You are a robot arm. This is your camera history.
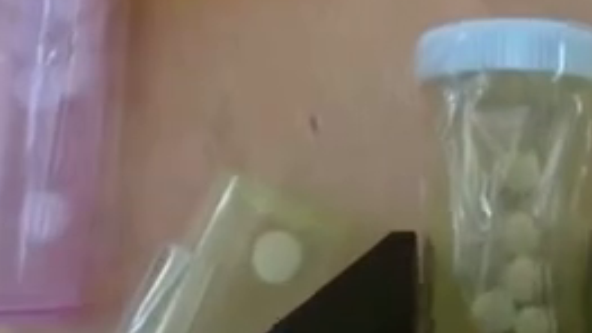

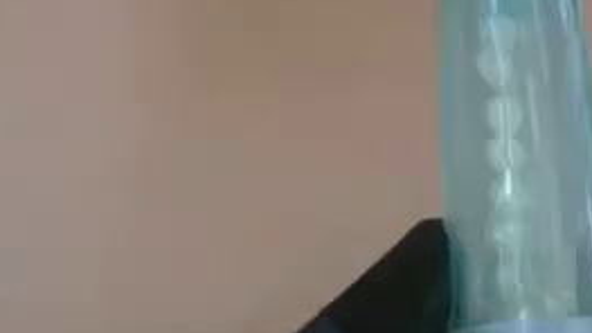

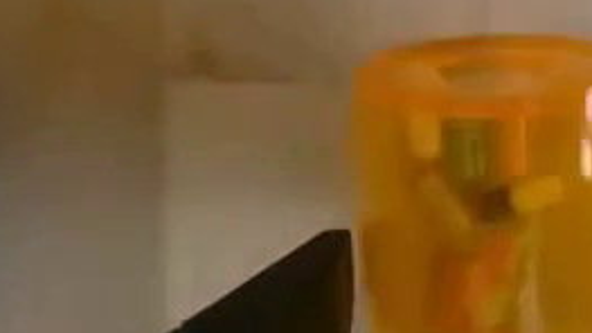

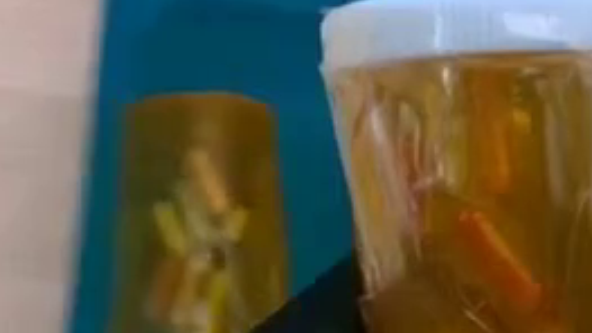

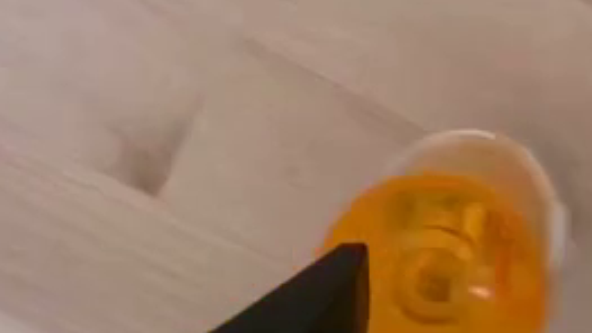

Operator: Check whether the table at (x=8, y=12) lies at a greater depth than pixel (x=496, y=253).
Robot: Yes
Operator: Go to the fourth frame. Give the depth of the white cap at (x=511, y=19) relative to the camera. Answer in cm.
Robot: I'd estimate 6.4 cm.
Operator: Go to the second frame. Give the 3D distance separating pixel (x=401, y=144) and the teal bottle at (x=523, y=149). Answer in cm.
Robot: My estimate is 8.7 cm.
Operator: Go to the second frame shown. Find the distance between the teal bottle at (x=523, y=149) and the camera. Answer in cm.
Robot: I'd estimate 9.3 cm.
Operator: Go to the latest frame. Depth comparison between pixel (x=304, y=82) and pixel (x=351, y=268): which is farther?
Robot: The farther one is pixel (x=304, y=82).
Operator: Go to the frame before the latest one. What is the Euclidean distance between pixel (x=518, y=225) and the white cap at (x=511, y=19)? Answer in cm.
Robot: I'd say 1.9 cm.
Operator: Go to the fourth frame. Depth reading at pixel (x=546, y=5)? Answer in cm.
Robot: It's 6.4 cm away.
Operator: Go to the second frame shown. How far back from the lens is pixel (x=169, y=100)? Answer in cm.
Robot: Somewhere near 17.2 cm.
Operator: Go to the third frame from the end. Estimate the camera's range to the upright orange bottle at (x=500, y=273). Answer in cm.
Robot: The camera is 10.1 cm from the upright orange bottle at (x=500, y=273).
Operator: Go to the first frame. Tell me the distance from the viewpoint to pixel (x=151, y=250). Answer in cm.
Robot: I'd estimate 12.9 cm.
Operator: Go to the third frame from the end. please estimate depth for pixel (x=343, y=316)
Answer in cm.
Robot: 10.8 cm.
